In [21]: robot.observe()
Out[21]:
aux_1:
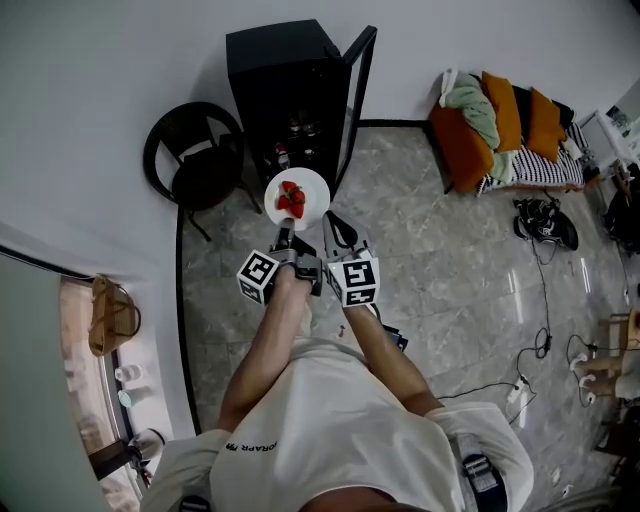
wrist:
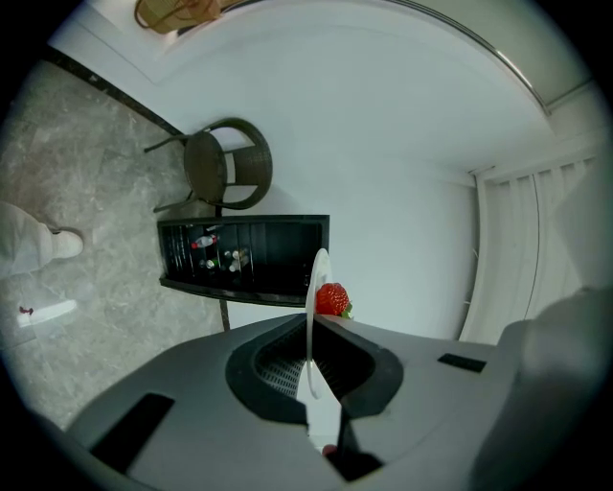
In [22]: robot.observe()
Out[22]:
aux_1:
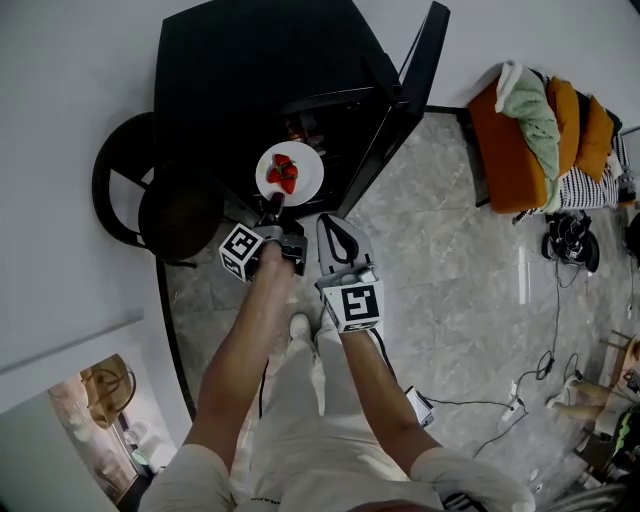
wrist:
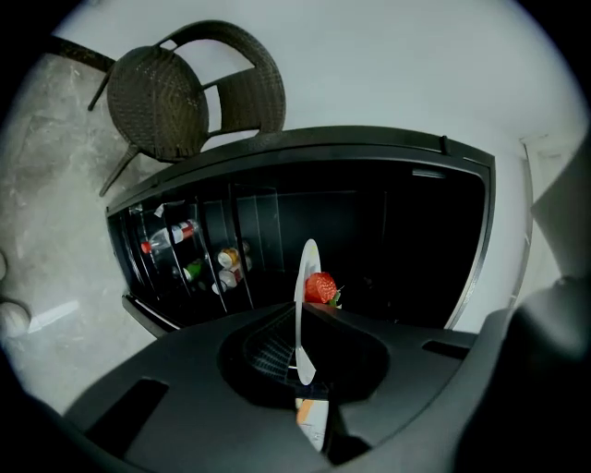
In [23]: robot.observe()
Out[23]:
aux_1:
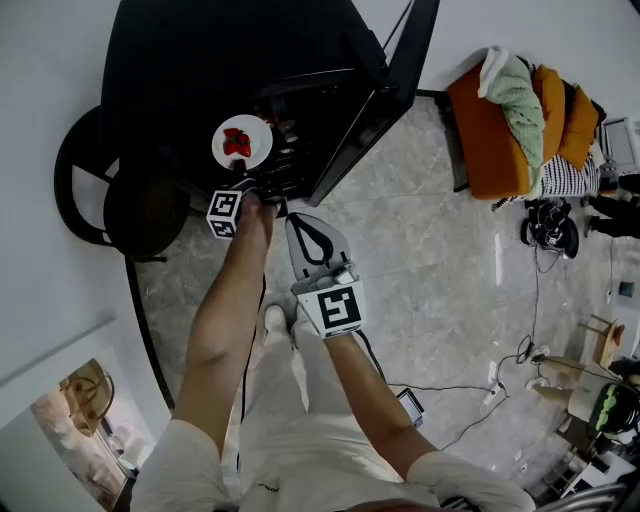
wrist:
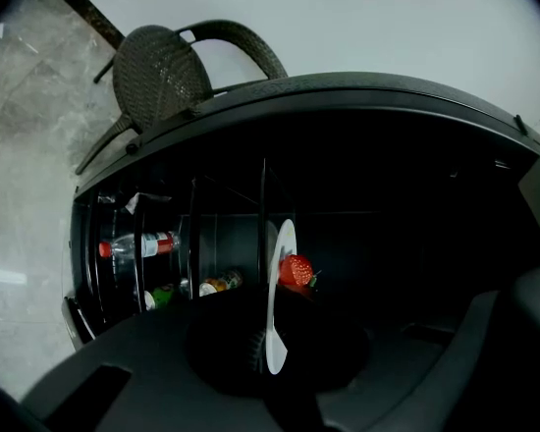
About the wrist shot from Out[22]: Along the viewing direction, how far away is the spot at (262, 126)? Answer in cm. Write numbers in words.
forty-five centimetres

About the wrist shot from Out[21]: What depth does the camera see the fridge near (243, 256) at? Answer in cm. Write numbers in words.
ninety-two centimetres

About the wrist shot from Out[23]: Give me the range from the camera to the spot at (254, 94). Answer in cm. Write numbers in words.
eight centimetres

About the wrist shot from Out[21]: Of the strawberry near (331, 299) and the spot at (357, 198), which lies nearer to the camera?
the strawberry near (331, 299)

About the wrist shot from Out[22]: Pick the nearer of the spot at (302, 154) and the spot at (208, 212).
the spot at (302, 154)

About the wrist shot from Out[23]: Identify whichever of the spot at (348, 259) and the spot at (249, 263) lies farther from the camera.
the spot at (249, 263)

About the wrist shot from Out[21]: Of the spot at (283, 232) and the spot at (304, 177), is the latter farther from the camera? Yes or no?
yes

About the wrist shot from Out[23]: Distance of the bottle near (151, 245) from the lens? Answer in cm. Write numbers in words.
thirty-three centimetres

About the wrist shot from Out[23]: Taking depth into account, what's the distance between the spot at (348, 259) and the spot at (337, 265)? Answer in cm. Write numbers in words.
three centimetres

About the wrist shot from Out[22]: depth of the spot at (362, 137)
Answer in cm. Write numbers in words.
eleven centimetres

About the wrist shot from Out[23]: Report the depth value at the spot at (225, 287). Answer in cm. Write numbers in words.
thirty-two centimetres

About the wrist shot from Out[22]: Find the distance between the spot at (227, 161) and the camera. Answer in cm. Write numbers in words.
fourteen centimetres

